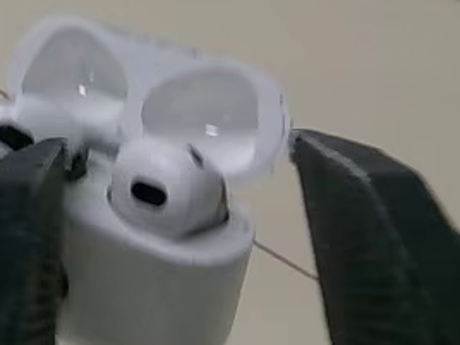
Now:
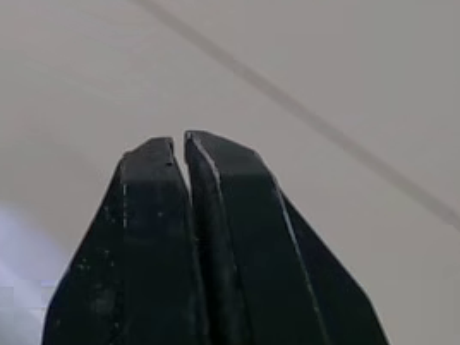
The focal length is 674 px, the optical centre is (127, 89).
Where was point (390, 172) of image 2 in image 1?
hidden
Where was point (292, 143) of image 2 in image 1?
hidden
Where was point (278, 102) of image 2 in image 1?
hidden
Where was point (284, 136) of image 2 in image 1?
hidden
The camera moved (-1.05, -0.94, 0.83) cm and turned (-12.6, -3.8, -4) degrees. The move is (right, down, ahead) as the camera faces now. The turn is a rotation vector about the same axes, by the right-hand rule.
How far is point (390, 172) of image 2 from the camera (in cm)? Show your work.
Match in image 1: hidden, so can't triangulate
Depth ≈ 30.2 cm
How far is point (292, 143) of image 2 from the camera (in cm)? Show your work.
Match in image 1: hidden, so can't triangulate
Depth ≈ 31.8 cm
